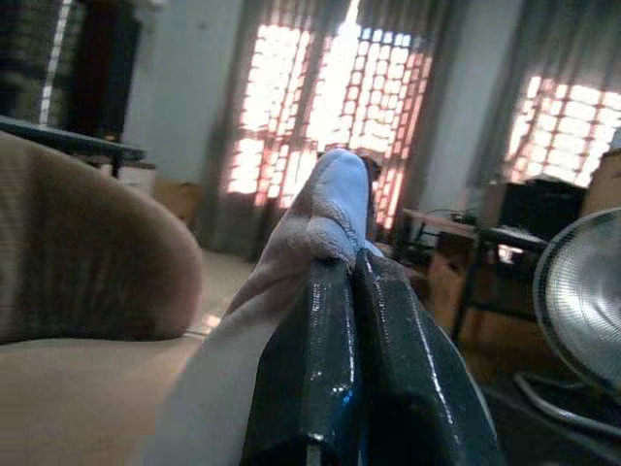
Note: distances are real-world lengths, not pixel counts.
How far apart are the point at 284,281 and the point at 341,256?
2.3 cm

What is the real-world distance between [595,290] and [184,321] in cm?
97.0

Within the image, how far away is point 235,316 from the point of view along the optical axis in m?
0.120

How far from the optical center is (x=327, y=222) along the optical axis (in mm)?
97

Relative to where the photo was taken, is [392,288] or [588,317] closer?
[392,288]

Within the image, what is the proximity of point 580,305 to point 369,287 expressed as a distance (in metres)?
1.112

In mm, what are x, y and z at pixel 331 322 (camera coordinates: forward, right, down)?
(65, 2, 14)

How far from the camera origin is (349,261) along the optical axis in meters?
0.090

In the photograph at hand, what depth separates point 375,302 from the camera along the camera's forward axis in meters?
0.071

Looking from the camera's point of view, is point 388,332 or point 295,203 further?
point 295,203

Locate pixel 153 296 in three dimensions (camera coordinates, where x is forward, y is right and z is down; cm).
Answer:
(75.4, -31.7, 11.5)

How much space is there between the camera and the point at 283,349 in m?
0.064

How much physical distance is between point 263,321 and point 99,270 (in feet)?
2.361

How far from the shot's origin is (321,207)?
0.334 ft

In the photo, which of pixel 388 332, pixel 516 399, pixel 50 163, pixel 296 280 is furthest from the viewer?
pixel 516 399

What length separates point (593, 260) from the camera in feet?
3.189

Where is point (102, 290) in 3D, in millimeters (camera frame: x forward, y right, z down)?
(718, -398, 99)

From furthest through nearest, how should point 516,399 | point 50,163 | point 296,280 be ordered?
point 516,399 > point 50,163 > point 296,280

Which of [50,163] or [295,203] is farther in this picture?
[50,163]

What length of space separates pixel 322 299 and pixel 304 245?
28 millimetres

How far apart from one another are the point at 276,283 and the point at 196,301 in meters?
0.766

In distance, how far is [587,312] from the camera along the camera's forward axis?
3.139 ft

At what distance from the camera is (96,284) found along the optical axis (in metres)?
0.712
